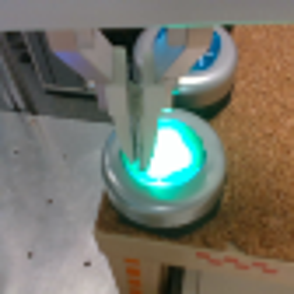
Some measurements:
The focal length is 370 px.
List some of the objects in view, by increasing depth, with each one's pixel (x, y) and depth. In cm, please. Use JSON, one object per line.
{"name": "round silver push light", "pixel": [180, 183], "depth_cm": 18.2}
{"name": "round silver push light", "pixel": [211, 75], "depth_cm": 21.9}

